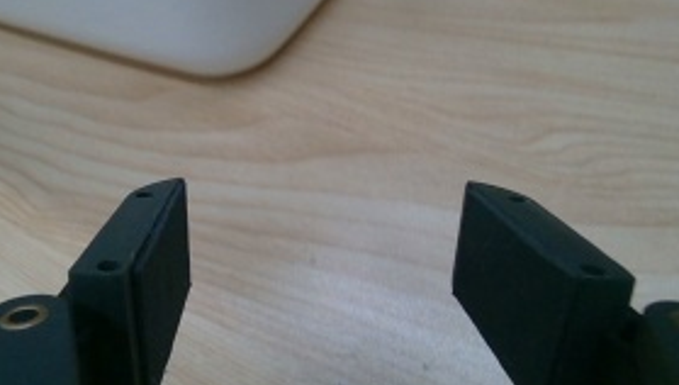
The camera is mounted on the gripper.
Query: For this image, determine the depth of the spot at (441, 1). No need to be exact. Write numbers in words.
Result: Twenty-four centimetres
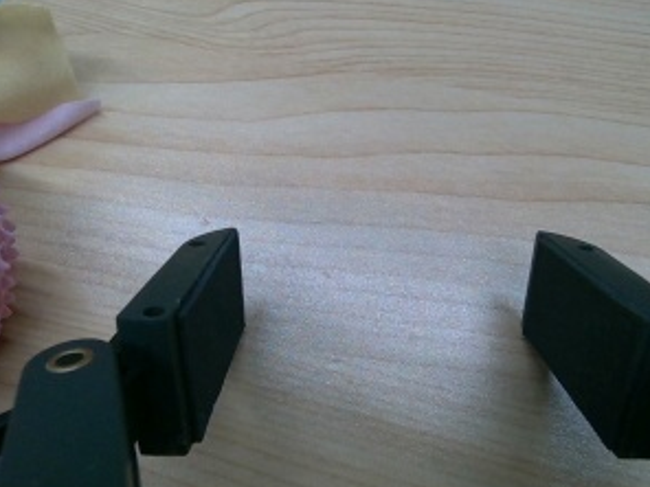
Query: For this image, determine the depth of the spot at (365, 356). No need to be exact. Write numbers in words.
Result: Ten centimetres
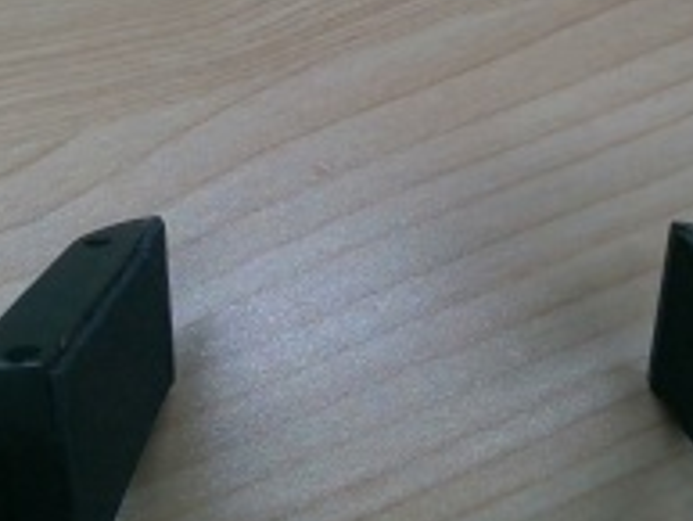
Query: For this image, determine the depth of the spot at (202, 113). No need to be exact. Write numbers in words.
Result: Thirteen centimetres
